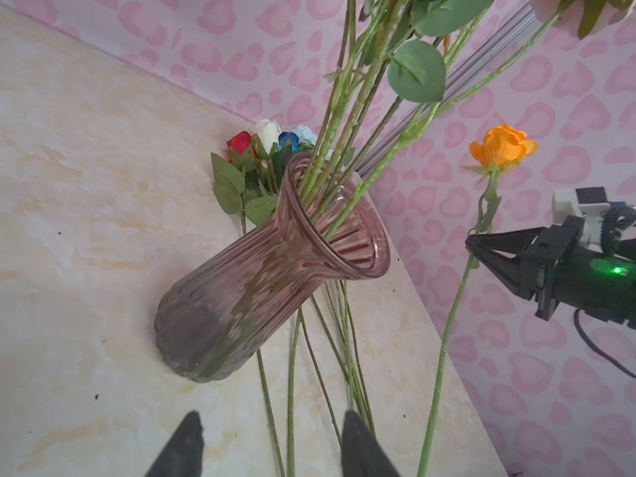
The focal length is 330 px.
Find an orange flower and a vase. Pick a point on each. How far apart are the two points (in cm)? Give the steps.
Orange flower: pixel (505, 148), depth ~ 44.6 cm
Vase: pixel (220, 311), depth ~ 27.4 cm
Offset in the image plane ~ 39.6 cm
Depth offset = 44.6 - 27.4 = 17.2 cm
Total distance = sqrt(offset in the image plane**2 + depth offset**2) = sqrt(39.6**2 + 17.2**2) = 43.2 cm
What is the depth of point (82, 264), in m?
0.32
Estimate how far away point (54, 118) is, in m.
0.39
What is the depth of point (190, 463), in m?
0.08
